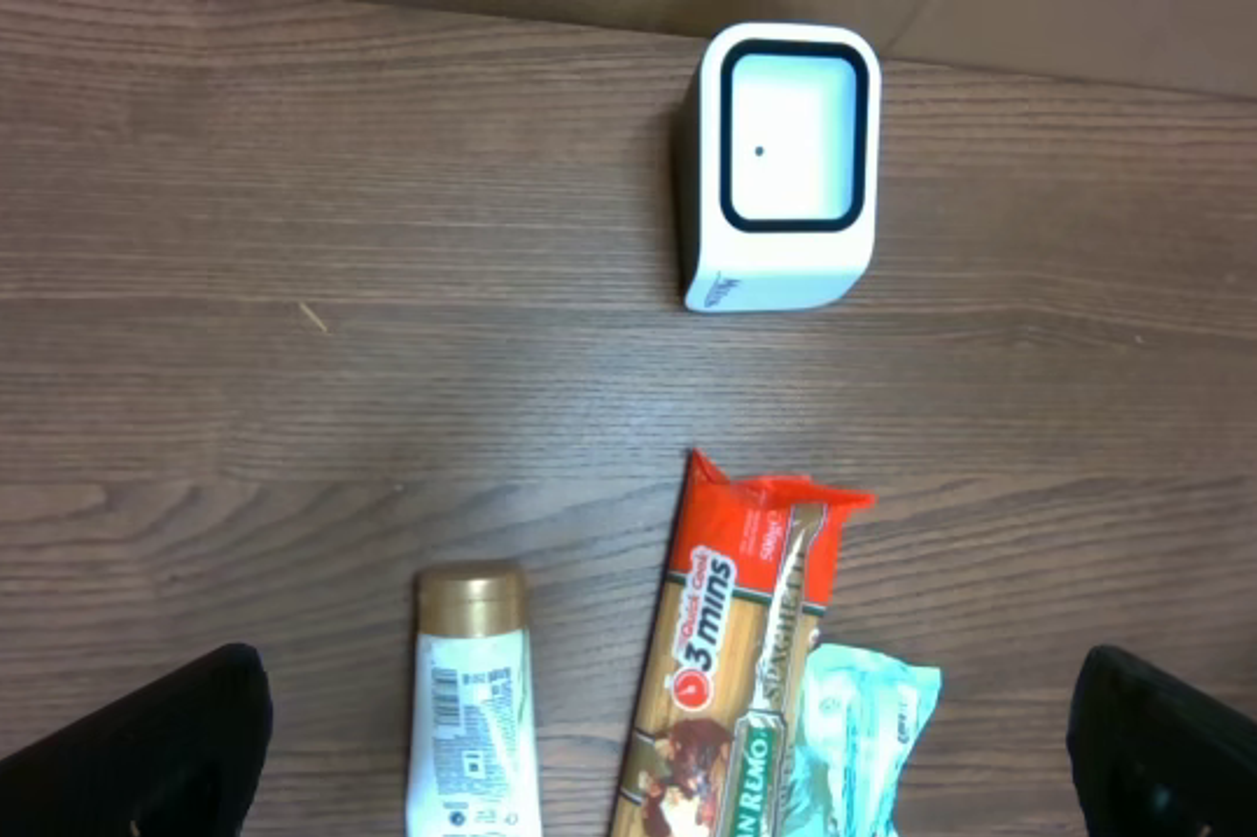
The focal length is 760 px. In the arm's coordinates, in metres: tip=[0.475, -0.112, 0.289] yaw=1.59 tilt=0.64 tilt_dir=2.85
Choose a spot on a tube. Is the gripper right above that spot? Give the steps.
Tube: at (472, 770)
Where the gripper would land: (529, 576)
Gap right in the picture ~ -0.023 m
Gap up in the picture ~ -0.085 m
Picture right, in the arm's axes = (cos(yaw), sin(yaw)) = (cos(1.59), sin(1.59)) = (-0.019, 1.000)
Picture up, in the arm's axes = (-sin(yaw), cos(yaw)) = (-1.000, -0.019)
Move = gap right * picture right + gap up * picture up = -0.023 * (-0.019, 1.000) + (-0.085) * (-1.000, -0.019) = (0.085, -0.021) m
New position = tip + move = (0.475, -0.112) + (0.085, -0.021) = (0.560, -0.133) m
Distance to move = sqrt(0.085**2 + (-0.021)**2) = 0.088 m
Lined up (within 0.02 m)? 0.088 >= 0.02, so no
